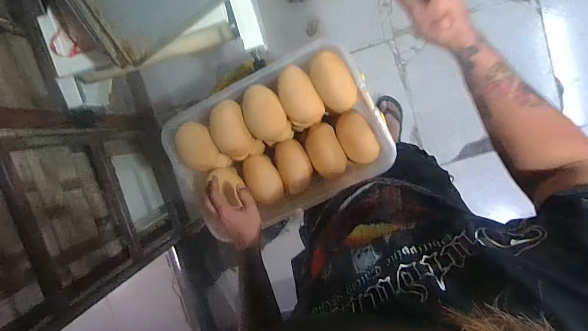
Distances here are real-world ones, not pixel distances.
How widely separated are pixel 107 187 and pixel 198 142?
566 mm

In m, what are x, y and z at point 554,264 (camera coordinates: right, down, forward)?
(0.184, 0.070, 0.233)

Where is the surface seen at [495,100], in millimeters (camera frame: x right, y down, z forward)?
(277, -89, 455)

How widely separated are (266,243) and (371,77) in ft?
2.971

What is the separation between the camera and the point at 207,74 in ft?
4.918

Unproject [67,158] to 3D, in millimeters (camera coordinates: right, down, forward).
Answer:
(-692, -21, 1010)

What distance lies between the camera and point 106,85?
904 mm

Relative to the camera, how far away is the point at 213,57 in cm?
146.9

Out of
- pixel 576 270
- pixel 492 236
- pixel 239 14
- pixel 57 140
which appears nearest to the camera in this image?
pixel 576 270

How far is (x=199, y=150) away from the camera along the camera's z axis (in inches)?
31.41

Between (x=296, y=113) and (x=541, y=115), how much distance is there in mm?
479

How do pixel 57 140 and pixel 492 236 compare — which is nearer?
pixel 492 236

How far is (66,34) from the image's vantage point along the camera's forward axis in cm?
72.5

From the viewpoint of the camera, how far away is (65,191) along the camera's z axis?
0.997m

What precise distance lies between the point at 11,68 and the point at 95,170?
0.372 meters

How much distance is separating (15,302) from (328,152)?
801 millimetres

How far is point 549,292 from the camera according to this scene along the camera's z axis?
8.78 inches

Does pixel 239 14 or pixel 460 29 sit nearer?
pixel 460 29

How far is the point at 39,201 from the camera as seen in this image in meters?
0.907

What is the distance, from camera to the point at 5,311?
2.423 feet

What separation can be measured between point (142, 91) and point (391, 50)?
44.59 inches

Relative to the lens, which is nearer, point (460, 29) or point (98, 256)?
point (460, 29)

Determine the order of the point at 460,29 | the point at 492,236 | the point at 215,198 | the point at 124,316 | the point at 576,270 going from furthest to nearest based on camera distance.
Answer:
the point at 124,316, the point at 215,198, the point at 460,29, the point at 492,236, the point at 576,270
